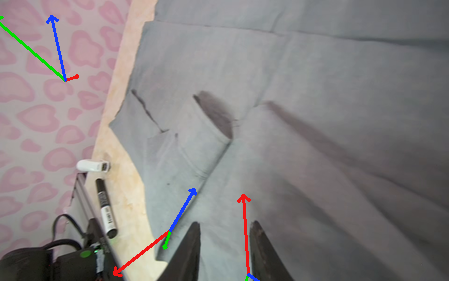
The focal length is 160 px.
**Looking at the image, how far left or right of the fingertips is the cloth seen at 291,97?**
right by 6.1 cm

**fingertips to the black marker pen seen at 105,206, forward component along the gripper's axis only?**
17.7 cm

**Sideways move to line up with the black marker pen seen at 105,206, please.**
left by 24.3 cm

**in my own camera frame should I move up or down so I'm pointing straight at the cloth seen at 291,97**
up

